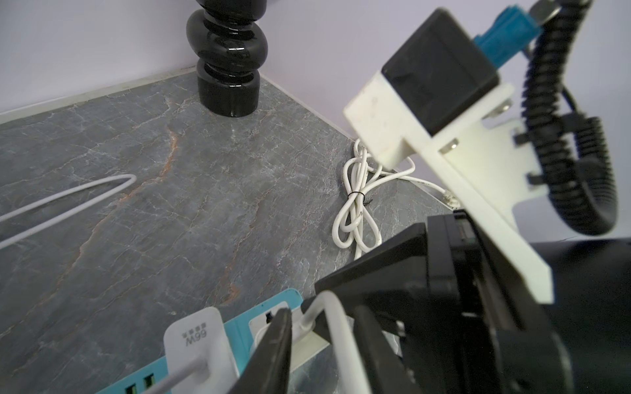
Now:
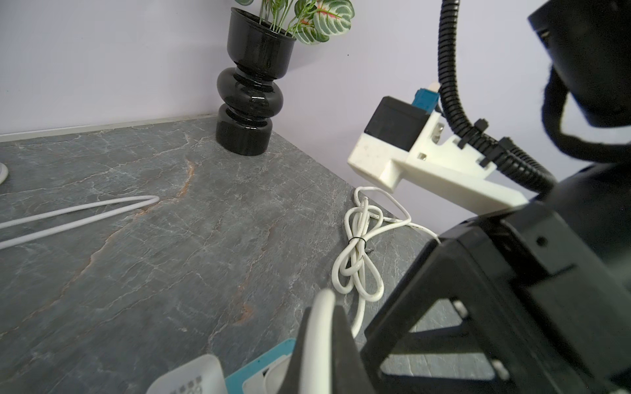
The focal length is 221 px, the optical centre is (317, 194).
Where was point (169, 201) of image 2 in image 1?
[152, 181]
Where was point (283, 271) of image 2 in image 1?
[271, 248]
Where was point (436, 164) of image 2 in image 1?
moved
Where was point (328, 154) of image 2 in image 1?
[330, 104]
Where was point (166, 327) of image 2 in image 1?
[157, 311]
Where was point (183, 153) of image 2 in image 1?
[165, 122]
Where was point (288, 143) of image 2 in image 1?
[282, 96]
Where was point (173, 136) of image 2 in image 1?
[153, 102]
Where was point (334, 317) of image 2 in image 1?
moved
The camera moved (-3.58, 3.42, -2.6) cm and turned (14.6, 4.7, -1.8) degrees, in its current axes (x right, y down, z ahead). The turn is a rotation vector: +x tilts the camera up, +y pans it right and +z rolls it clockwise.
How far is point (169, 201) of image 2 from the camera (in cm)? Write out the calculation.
In image 1: (152, 181)
Lens distortion: small
Corrected for the turn = (152, 181) rotated by (-14.6, -4.7, 1.8) degrees = (119, 233)
Parallax in x = 119 - 169 = -50 px
Pixels from centre = 119 - 317 = -198 px
Depth = (focal length × move right - pixels from centre × move ahead) / parallax = (221 × (-3.58) - (-198) × (-2.6)) / (-50) = (-791.18 - 514.8) / (-50) = -1305.98 / (-50) = 26.1 cm
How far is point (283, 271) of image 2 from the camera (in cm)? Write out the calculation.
In image 1: (271, 248)
Lens distortion: small
Corrected for the turn = (271, 248) rotated by (-14.6, -4.7, 1.8) degrees = (243, 313)
Parallax in y = 313 - 271 = 42 px
Pixels from centre = 313 - 194 = 119 px
Depth = (focal length × move down - pixels from centre × move ahead) / parallax = (221 × 3.42 - 119 × (-2.6)) / 42 = (755.82 - (-309.4)) / 42 = 1065.22 / 42 = 25.4 cm
